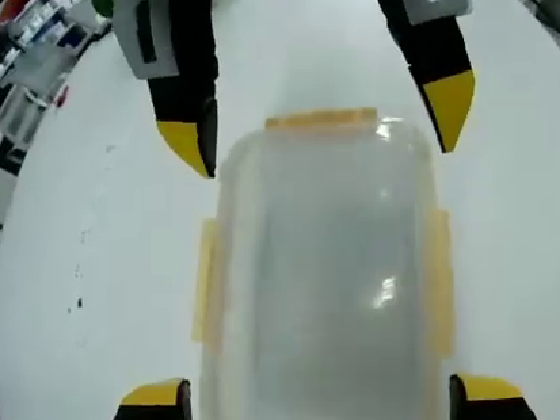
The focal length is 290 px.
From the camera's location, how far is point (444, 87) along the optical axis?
0.295 feet

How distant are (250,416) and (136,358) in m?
0.121

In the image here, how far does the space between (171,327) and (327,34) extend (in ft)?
1.109

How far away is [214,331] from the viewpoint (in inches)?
7.76

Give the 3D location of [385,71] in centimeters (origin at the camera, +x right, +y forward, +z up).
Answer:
(9.4, 23.8, 13.5)

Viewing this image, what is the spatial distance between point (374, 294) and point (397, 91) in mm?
175

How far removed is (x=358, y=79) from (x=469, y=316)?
0.722ft

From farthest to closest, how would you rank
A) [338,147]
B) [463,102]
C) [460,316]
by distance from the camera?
[338,147] > [460,316] > [463,102]

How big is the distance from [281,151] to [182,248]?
0.116 m

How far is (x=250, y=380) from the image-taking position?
174 millimetres

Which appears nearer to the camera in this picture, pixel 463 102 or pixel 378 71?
pixel 463 102

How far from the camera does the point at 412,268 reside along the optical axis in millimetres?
168

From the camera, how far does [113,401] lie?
0.206 metres

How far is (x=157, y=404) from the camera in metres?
0.070

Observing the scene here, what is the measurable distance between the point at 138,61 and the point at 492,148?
0.236 metres

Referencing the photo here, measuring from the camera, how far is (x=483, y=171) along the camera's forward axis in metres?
0.174

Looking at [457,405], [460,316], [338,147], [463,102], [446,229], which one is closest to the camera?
[457,405]

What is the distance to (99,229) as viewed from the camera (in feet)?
0.958

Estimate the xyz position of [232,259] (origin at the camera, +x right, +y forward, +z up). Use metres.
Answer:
(-0.036, 0.214, -0.037)

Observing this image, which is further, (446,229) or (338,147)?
(338,147)

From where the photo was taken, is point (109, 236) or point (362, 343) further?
point (109, 236)

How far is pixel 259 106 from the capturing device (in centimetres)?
26.8

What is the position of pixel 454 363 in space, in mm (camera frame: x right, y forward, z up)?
(106, 135, -93)
